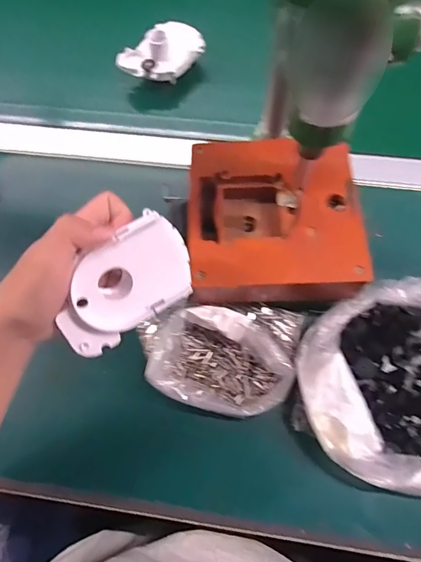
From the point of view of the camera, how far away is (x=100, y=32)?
4.512 feet

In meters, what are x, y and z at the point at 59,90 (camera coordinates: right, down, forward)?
(-0.526, -0.664, 1.424)

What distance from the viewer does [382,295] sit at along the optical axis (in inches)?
14.52

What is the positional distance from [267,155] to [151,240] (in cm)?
17.8

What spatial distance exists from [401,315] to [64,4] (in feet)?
4.639

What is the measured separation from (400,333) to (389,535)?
16.6 centimetres

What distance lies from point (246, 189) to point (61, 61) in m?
1.289

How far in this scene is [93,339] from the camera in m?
0.286

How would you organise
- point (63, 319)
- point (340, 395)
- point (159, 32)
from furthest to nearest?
point (159, 32), point (340, 395), point (63, 319)

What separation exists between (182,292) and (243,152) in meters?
0.171

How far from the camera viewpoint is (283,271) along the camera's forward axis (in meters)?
0.343

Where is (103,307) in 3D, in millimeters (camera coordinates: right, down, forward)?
(-74, 18, 283)

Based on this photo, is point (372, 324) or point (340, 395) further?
point (372, 324)

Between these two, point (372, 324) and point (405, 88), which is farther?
point (405, 88)

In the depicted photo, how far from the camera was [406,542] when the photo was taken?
1.063 ft

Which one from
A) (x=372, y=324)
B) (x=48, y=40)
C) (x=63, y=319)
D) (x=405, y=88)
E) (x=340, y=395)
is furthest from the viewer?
(x=48, y=40)

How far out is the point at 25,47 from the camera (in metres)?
1.282

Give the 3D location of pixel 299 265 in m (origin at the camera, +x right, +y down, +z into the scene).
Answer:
(0.074, -0.013, 0.343)

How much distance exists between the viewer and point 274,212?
381mm

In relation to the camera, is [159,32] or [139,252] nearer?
[139,252]

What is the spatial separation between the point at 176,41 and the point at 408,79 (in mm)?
804

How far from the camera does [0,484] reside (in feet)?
1.097

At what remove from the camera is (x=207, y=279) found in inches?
13.47
